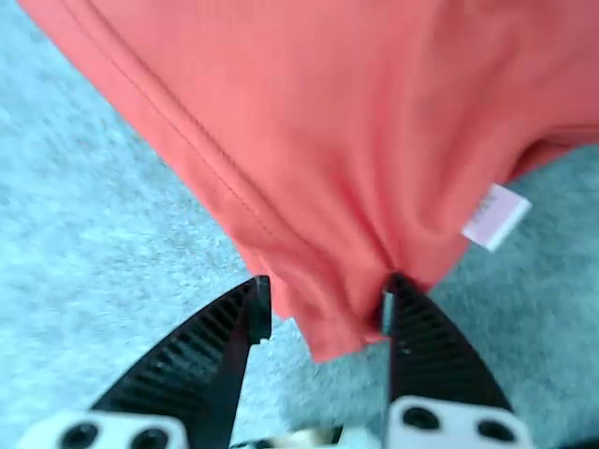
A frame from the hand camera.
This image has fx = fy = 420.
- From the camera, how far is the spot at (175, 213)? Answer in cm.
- ~16.6 cm
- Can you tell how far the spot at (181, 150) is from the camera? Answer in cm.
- ~14.7 cm
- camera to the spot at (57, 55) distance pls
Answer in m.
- ~0.148 m
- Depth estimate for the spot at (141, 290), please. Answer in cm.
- ~17.7 cm
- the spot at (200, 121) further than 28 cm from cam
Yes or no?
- no
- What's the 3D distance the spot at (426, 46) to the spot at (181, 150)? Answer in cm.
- ~8.5 cm
